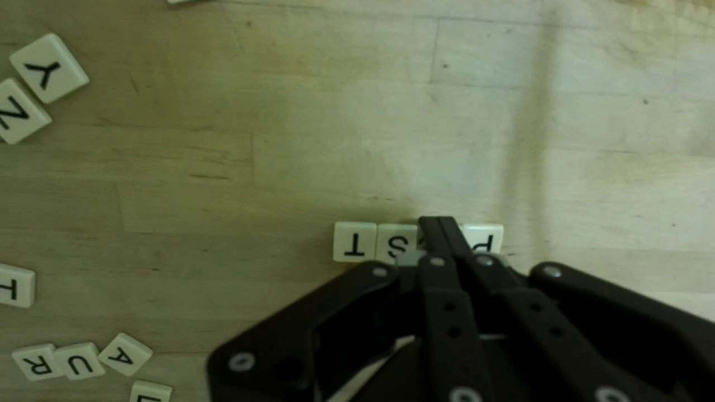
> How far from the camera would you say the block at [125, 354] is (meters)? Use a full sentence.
The estimated depth of the block at [125, 354] from the camera is 0.199 m.
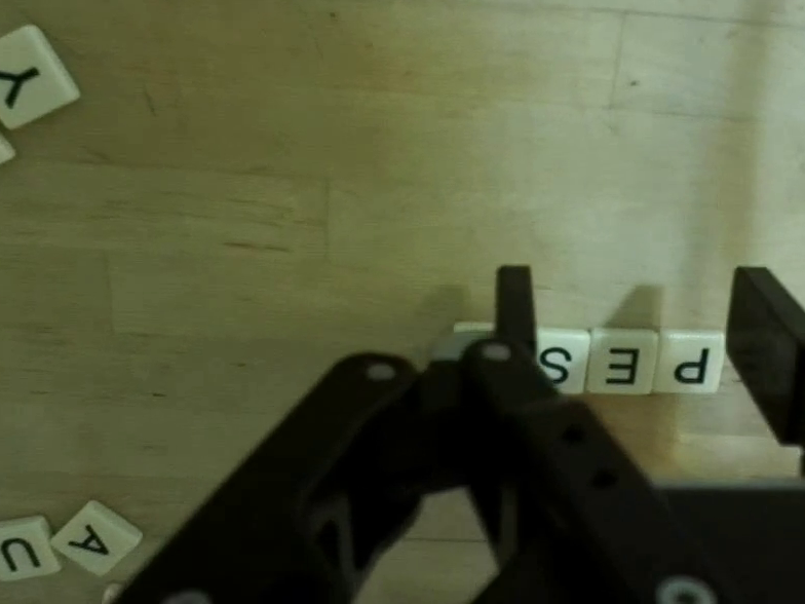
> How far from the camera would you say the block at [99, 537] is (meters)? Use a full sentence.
The estimated depth of the block at [99, 537] from the camera is 0.220 m.
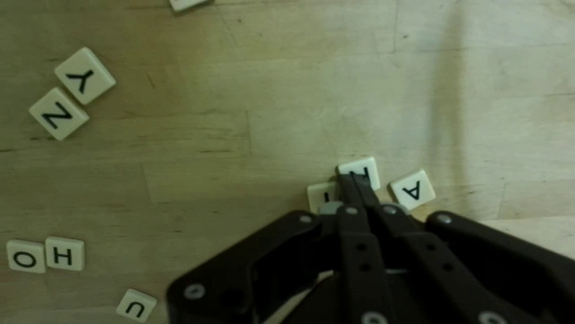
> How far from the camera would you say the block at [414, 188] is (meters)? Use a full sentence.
The estimated depth of the block at [414, 188] from the camera is 0.176 m.
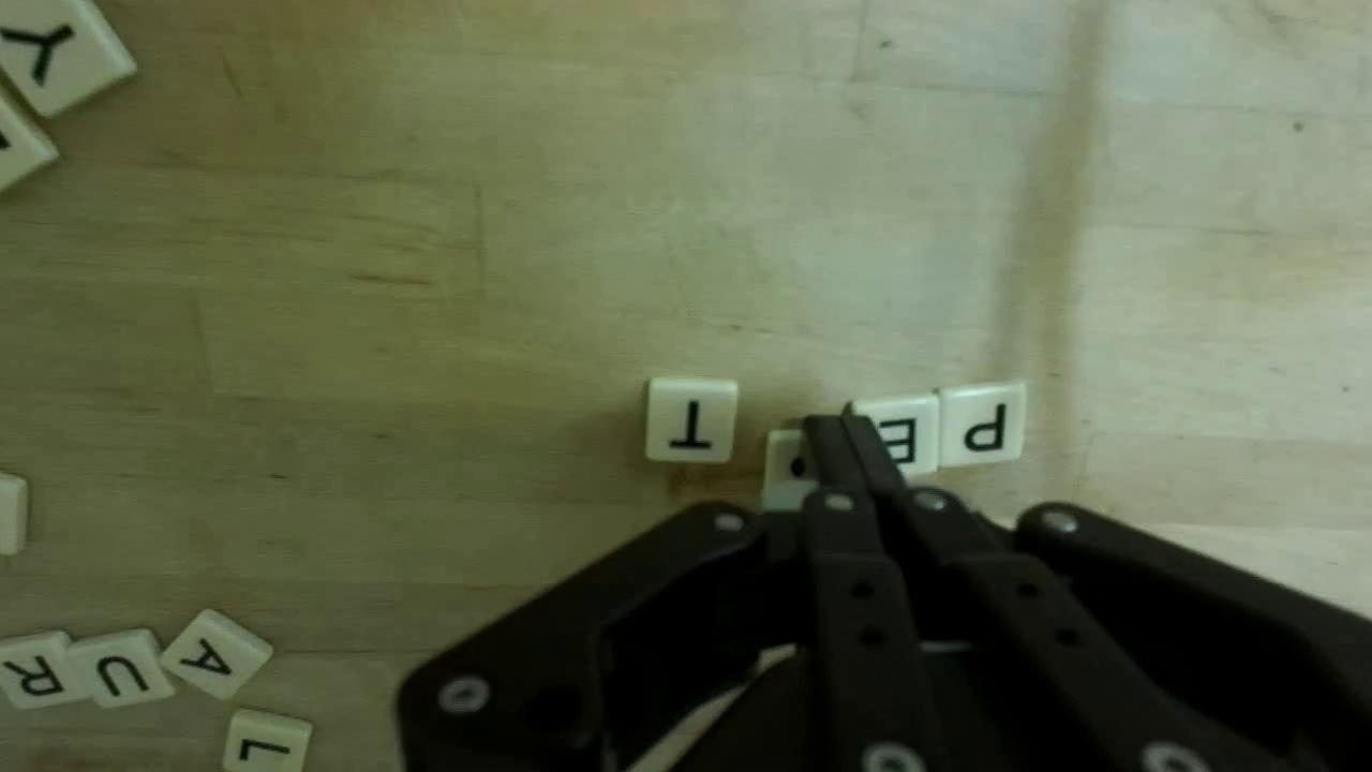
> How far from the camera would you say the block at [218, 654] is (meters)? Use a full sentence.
The estimated depth of the block at [218, 654] from the camera is 0.186 m.
